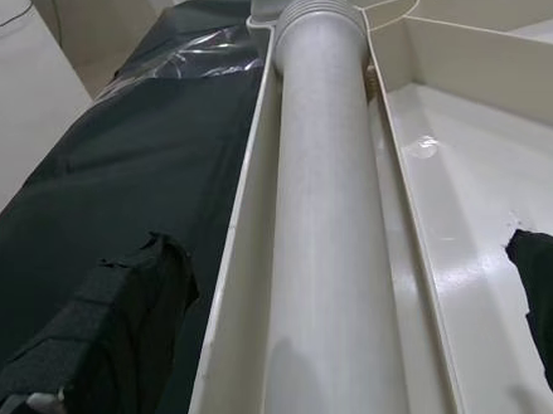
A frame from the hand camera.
* **nearer to lens (the point at <415, 64> / the point at <100, 329>):** point at <100, 329>
* **depth order the point at <207, 126> vs the point at <520, 79> - farther:** point at <207, 126>
* **greater camera distance (the point at <360, 203>, the point at <314, 326>):** point at <360, 203>
* **range to the point at <139, 66> (centimetres):** 46.1
* **the point at <207, 126> distance from the point at <139, 66> (centimetres):** 17.6
